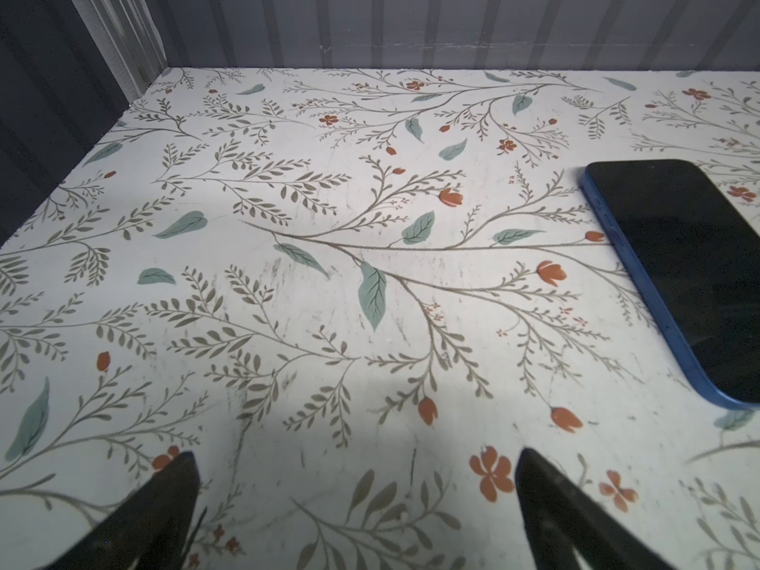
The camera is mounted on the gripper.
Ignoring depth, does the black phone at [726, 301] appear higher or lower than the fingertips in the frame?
The black phone at [726, 301] is higher in the frame.
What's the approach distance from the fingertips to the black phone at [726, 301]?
It's 7.2 centimeters.
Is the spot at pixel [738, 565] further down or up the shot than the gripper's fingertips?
The spot at pixel [738, 565] is further down in the shot.
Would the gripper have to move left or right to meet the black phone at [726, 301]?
For the black phone at [726, 301], it's right.
